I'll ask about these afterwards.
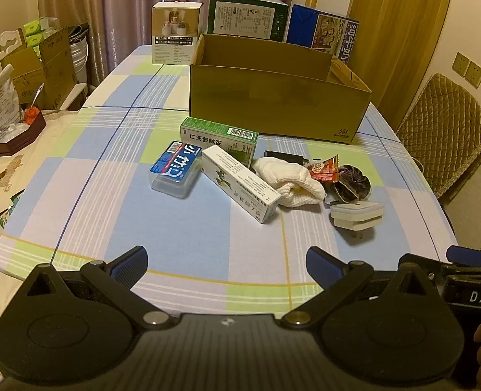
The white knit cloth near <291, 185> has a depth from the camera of 12.3 inches.
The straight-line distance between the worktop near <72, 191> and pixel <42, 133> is 31.0 inches.
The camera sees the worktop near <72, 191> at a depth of 11.7 inches.
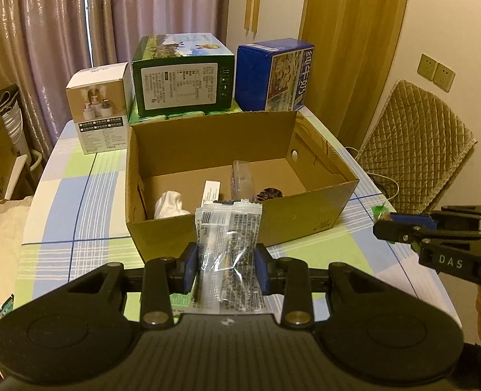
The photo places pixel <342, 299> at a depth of 2.7 inches.
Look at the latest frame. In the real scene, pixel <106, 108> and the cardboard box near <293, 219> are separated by 17.2 inches, point to point.
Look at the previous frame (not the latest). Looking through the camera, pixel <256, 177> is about 12.4 inches away.
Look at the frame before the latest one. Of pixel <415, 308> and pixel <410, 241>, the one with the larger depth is pixel <410, 241>.
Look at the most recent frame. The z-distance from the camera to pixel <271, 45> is 20.0 inches.
